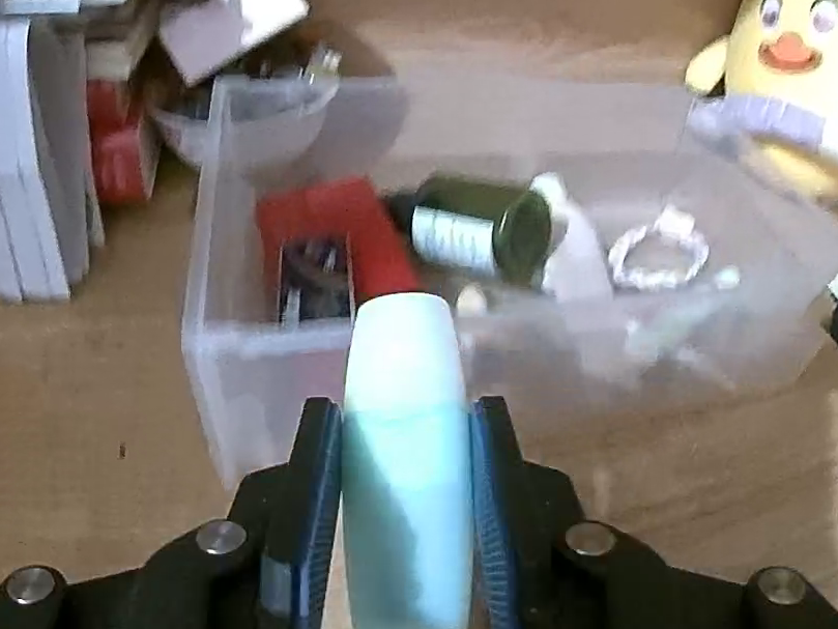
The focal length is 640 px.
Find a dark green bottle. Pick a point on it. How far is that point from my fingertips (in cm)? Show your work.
Where the fingertips would meet: pixel (405, 422), depth ≈ 13.1 cm
Dark green bottle: pixel (473, 226), depth ≈ 25.7 cm
Ahead = object depth - fingertip depth = 25.7 - 13.1 = 12.6 cm
Right of the fingertips ≈ 2.8 cm
Down from the fingertips ≈ -4.7 cm
Distance = √(ahead² + right² + down²) = √(12.6² + 2.8² + (-4.7)²) = 13.7 cm
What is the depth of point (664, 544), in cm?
19.6
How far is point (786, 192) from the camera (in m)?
0.26
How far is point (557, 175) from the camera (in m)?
0.34
